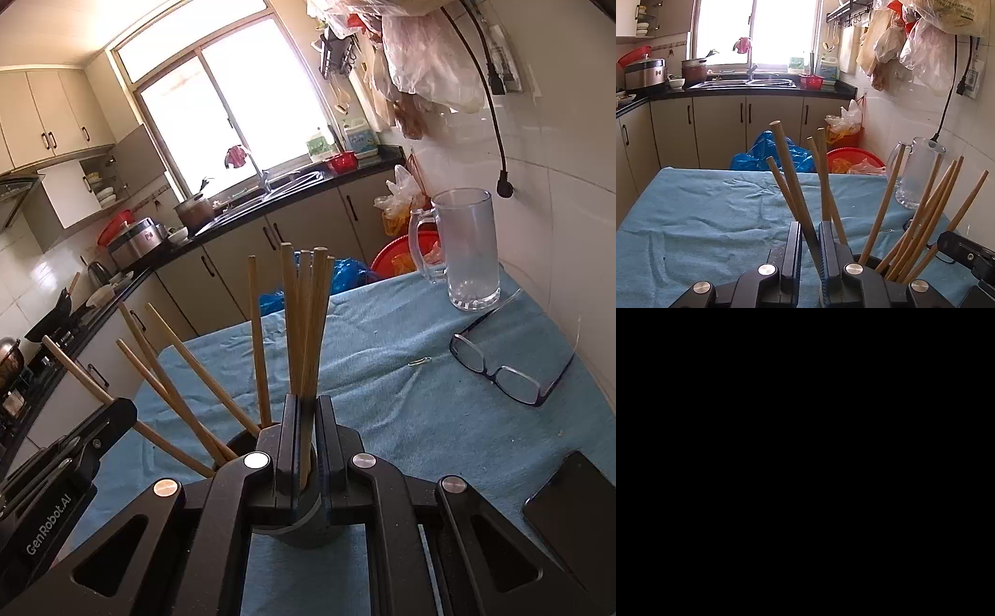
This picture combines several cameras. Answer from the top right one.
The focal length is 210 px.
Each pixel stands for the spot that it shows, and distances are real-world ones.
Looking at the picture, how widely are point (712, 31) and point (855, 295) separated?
209.4 cm

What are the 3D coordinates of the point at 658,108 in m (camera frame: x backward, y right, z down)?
(-1.191, -1.012, -0.339)

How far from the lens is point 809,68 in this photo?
1.773m

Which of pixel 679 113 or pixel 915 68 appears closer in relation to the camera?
pixel 915 68

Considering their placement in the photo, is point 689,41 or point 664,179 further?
point 689,41

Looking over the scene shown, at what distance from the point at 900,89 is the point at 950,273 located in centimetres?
77.0

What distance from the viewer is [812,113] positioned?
138.2 cm

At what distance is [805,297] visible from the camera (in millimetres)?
234

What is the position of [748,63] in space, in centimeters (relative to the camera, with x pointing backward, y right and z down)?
(-172.9, -50.7, -81.1)

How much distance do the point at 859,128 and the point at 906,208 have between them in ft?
2.709

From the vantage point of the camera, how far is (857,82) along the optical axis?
132.7 centimetres

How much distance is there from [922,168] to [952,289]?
0.256 metres

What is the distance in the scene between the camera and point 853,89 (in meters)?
1.364

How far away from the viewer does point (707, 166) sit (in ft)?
4.699

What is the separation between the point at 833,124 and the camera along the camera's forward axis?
1212 millimetres

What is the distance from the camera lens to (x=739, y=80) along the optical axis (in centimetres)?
163.0

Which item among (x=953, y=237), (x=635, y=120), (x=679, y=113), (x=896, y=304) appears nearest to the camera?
(x=896, y=304)

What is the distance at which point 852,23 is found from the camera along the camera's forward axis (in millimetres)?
1322

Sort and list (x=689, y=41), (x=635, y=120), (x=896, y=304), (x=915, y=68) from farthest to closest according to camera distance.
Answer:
(x=689, y=41)
(x=635, y=120)
(x=915, y=68)
(x=896, y=304)

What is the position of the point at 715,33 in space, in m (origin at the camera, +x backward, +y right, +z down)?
(-1.577, -0.811, -1.113)

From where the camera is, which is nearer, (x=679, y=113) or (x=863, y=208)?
(x=863, y=208)

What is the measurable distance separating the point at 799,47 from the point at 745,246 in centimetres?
181.8

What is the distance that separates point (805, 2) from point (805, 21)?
0.202 meters
